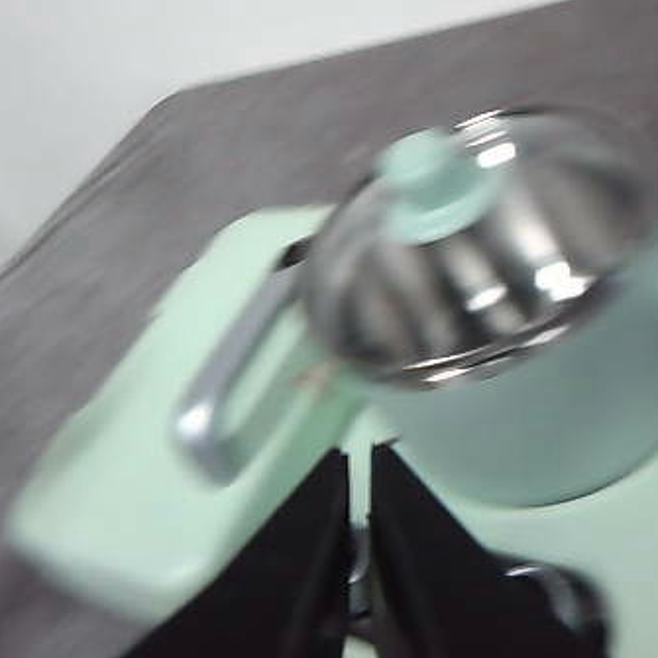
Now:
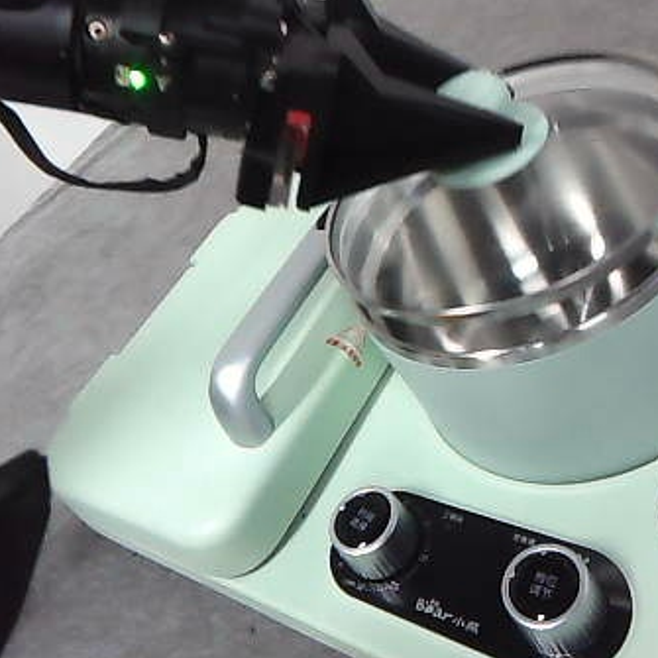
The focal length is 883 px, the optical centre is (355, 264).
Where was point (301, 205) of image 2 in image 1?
moved
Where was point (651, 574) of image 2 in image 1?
[624, 588]
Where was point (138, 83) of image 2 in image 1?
moved
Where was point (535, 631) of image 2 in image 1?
hidden
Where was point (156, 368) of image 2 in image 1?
[123, 418]
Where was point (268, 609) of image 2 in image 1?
hidden
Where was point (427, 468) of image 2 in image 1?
hidden
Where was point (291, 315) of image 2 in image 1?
[256, 353]
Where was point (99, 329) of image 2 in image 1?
[67, 389]
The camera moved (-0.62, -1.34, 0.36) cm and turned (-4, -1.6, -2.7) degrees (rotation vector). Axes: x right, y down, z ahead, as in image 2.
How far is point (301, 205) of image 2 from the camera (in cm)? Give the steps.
In image 1: it moved, so can't triangulate
Estimated depth ≈ 32.8 cm
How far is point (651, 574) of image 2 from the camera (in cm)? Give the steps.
In image 1: (624, 588)
Lens distortion: small
Without the rotation = (624, 588) rotated by (4, 1.6, 2.7) degrees = (631, 535)
Disparity in y = 535 - 574 = -39 px
Pixels from centre = 535 - 264 = 271 px
Depth = (focal length * move down - pixels from centre * move ahead) / disparity = (883 * (-1.34) - 271 * 0.36) / (-39) = (-1183.22 - 97.56) / (-39) = -1280.78 / (-39) = 32.8 cm
